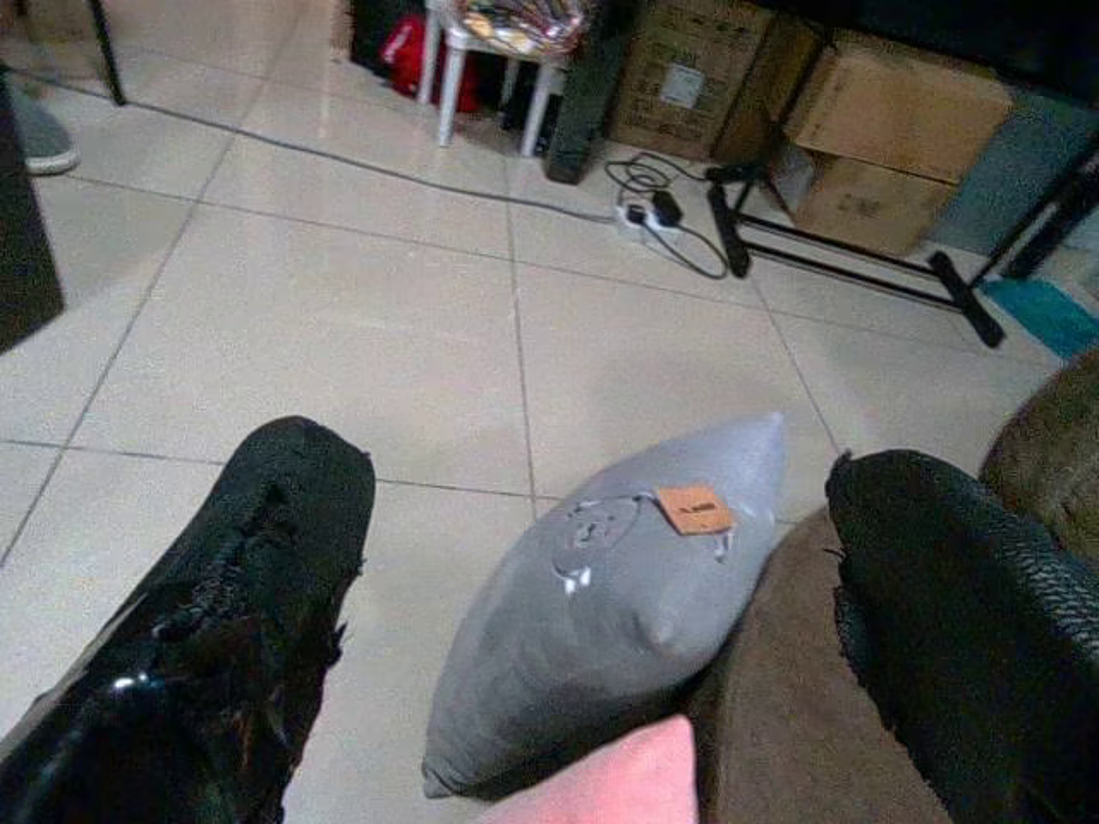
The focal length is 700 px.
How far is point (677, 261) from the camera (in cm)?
146.7
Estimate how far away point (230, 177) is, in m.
1.253
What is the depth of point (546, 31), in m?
1.365
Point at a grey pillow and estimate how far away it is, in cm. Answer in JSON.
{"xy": [603, 591], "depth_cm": 44.5}
